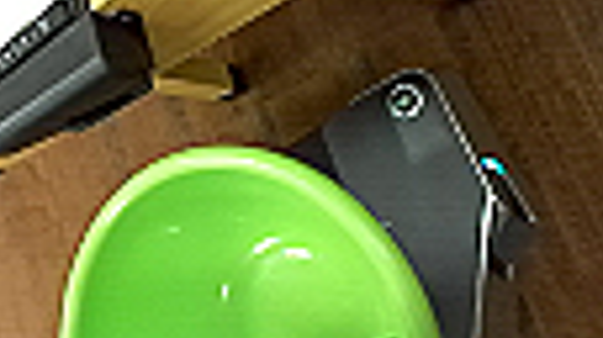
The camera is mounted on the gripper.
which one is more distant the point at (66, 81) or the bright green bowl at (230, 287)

The point at (66, 81) lies farther out.

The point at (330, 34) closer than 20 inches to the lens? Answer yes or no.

No

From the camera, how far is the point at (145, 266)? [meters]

About 0.169 meters.

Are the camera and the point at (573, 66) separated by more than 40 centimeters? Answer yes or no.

Yes

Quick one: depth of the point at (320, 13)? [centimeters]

Depth: 116.2 centimeters.

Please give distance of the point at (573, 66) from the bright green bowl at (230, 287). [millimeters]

Somewhere around 892 millimeters.

